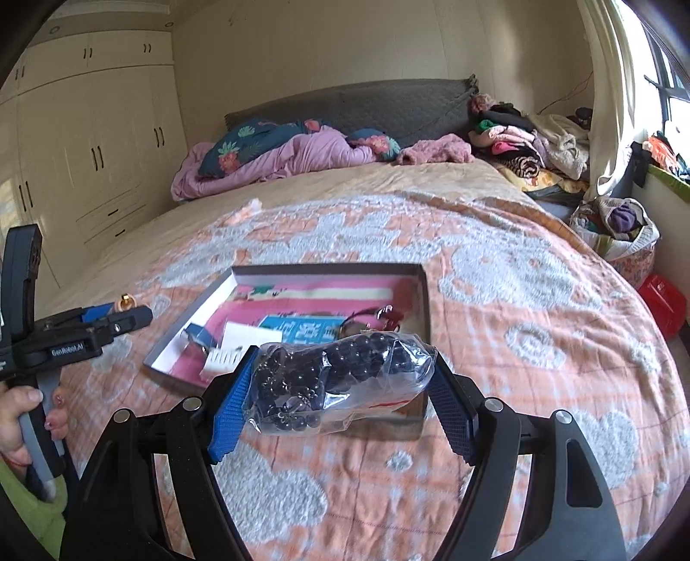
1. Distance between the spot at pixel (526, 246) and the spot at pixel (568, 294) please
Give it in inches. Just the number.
6.5
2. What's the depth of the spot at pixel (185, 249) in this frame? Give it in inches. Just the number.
25.2
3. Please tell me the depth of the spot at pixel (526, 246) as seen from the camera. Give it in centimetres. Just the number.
41.4
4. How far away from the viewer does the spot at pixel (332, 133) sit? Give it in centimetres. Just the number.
141.2
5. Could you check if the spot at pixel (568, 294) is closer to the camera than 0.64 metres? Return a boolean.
True
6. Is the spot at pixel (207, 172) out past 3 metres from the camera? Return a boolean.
False
